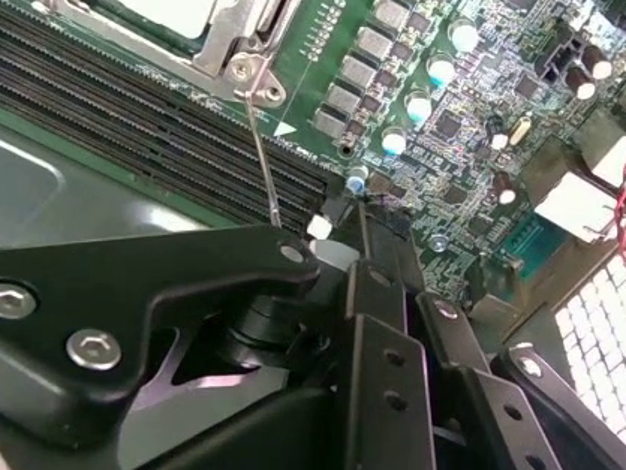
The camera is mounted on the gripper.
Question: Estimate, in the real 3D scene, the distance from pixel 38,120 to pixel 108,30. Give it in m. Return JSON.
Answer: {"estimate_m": 0.048}

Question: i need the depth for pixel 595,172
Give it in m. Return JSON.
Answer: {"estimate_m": 0.180}

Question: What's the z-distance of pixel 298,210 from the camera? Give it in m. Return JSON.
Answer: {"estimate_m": 0.229}

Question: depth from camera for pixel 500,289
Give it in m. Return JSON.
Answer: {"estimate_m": 0.218}

